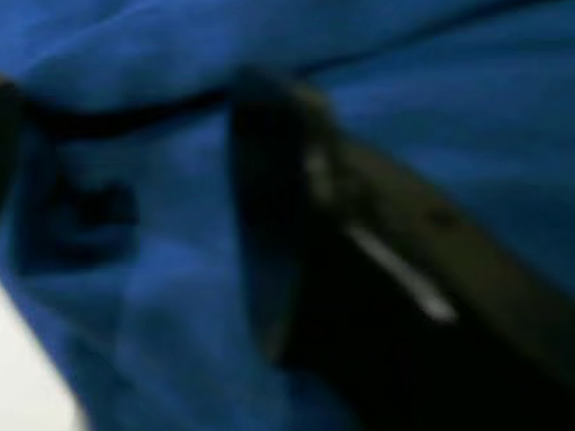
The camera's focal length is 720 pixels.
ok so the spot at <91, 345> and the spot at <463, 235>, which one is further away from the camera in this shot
the spot at <91, 345>
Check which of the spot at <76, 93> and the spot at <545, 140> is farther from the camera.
the spot at <76, 93>
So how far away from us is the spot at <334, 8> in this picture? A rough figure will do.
approx. 16 cm
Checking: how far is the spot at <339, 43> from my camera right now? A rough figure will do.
approx. 16 cm
